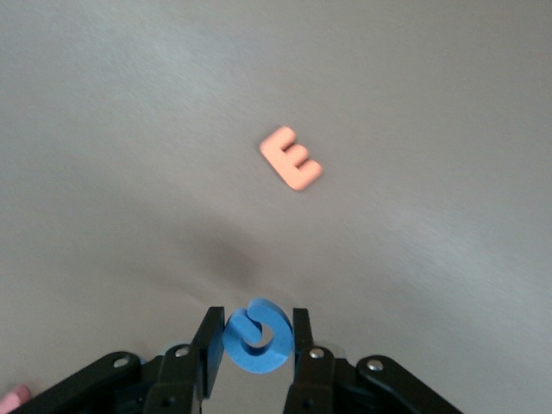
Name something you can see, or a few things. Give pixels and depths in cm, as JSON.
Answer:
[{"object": "round blue letter", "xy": [256, 335], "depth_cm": 15.5}]

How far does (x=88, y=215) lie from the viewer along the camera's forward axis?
0.19m

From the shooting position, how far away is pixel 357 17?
0.604 ft

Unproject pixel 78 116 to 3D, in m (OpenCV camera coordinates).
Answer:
(-0.112, -0.053, 0.185)

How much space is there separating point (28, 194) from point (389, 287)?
0.716ft

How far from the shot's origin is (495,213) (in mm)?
199

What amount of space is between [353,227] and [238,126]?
8.8 cm

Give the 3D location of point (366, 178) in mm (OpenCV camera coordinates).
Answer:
(51, -19, 194)

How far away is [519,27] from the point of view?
18.7 cm

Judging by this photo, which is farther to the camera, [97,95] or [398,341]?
[398,341]

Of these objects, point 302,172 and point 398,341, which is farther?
point 398,341

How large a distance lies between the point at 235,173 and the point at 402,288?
122 mm

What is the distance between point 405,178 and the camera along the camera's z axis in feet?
0.64

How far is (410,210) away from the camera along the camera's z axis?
19.7 cm

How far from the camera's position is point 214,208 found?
194mm

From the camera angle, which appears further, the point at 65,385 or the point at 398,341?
the point at 398,341

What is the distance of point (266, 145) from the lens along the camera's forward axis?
18.3 cm

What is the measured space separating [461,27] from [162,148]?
7.15 inches
